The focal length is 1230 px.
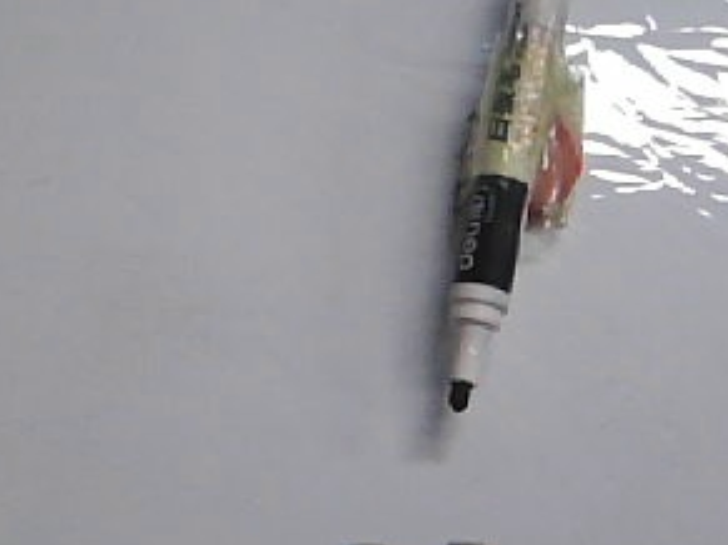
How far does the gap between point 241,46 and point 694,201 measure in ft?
0.415

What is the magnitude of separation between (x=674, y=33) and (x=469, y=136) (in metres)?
0.070

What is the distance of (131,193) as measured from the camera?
31.6 cm

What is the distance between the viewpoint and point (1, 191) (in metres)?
0.316

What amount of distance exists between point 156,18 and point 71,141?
1.63 inches

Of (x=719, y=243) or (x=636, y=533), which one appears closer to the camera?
(x=636, y=533)

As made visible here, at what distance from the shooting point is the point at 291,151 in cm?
32.1

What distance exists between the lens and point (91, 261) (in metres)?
0.310

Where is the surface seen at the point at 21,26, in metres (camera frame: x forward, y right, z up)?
(0.332, -0.090, 0.065)

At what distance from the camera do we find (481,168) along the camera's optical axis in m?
0.295

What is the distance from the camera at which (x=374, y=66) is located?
0.330 metres

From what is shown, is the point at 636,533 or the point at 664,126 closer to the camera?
the point at 636,533

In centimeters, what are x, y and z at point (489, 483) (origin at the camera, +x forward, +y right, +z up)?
(29.3, 3.0, -5.0)

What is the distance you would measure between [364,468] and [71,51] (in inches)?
5.32

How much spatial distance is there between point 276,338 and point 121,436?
43 mm

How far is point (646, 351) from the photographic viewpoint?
30.4 cm

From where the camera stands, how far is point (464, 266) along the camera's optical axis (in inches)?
11.35

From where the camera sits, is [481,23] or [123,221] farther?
[481,23]

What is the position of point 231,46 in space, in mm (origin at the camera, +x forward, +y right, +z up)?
(331, -35, 60)

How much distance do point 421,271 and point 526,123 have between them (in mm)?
46

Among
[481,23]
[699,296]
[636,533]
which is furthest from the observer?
[481,23]

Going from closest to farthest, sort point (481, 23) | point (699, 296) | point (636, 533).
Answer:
1. point (636, 533)
2. point (699, 296)
3. point (481, 23)

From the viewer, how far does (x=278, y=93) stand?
0.327m
